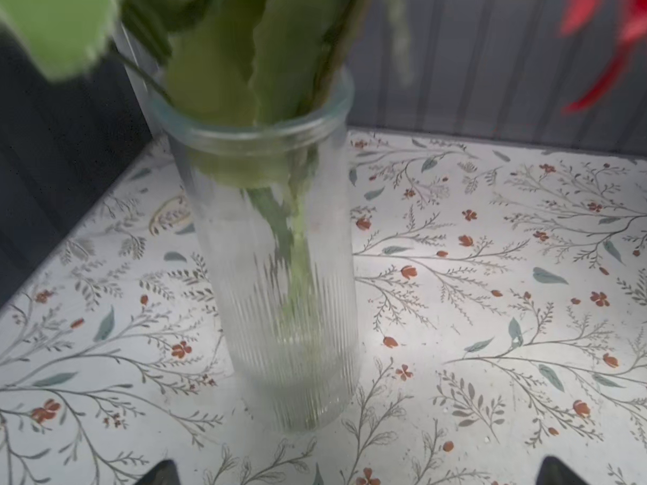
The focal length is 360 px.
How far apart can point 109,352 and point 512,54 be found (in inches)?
20.70

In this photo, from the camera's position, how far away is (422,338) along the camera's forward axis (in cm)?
28.1

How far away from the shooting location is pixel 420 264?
33.6 centimetres

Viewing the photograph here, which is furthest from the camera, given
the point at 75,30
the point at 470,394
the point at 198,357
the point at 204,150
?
the point at 198,357

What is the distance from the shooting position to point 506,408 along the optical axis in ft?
0.782

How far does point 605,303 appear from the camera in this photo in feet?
0.966

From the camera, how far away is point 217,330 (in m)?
0.297

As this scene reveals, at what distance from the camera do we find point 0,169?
373 millimetres

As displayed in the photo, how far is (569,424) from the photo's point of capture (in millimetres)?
228

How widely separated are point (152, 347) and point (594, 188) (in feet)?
1.612

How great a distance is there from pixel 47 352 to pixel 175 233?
0.455 feet

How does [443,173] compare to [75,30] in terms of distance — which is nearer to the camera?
[75,30]

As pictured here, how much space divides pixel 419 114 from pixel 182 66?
0.484m

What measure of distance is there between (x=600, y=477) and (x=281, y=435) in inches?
8.25

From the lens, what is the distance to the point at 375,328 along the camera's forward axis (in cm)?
29.0

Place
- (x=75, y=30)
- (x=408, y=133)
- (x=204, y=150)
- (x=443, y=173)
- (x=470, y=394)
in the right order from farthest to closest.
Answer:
(x=408, y=133), (x=443, y=173), (x=470, y=394), (x=204, y=150), (x=75, y=30)

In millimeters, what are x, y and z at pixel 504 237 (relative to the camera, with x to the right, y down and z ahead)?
(188, -5, 357)

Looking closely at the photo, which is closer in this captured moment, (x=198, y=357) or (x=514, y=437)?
(x=514, y=437)

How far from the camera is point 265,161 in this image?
0.385ft

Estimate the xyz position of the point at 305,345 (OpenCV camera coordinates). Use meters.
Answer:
(-0.009, 0.050, 0.183)

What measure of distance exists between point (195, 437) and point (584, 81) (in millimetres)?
563

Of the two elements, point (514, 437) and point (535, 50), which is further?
point (535, 50)

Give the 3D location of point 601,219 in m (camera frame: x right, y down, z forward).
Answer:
(0.305, -0.023, 0.369)
